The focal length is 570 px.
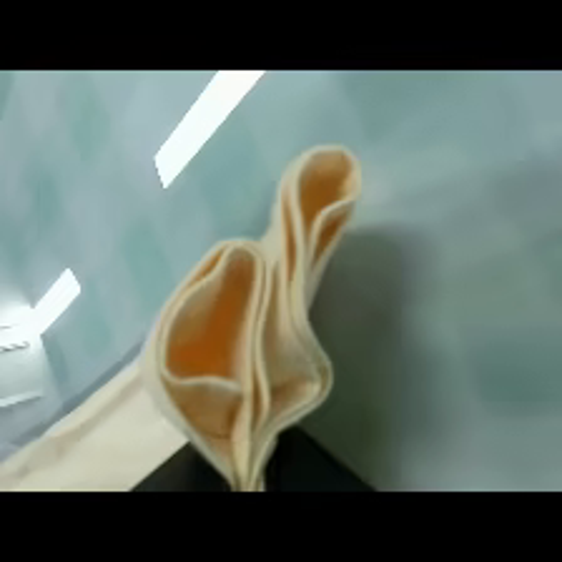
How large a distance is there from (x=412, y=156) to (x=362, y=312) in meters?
0.04

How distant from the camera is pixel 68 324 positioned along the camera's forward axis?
33.9 cm

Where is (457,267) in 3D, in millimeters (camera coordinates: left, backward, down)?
(-51, -138, -11)

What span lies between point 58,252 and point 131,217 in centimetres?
9.4

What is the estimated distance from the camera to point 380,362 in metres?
0.16

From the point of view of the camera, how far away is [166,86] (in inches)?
8.20

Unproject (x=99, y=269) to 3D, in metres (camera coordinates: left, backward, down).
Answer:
(0.073, -0.289, -0.021)

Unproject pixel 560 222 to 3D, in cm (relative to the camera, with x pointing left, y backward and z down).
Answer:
(-6.5, -11.8, -1.8)

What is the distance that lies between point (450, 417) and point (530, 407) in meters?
0.02

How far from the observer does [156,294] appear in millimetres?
250

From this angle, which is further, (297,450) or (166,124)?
(166,124)

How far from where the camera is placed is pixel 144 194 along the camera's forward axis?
0.24 m

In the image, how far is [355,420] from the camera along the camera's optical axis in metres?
0.18

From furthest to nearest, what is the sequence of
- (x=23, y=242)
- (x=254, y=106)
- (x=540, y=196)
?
(x=23, y=242) > (x=254, y=106) > (x=540, y=196)

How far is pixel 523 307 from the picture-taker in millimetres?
128

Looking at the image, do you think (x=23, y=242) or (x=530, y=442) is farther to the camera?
(x=23, y=242)

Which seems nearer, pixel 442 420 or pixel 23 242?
pixel 442 420

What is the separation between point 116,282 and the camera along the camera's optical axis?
0.28m

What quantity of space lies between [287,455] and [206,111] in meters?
0.12

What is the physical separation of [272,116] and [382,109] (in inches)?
1.51

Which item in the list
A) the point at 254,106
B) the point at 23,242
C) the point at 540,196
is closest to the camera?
the point at 540,196

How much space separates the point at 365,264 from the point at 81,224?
180 millimetres

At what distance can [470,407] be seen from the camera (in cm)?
14.4
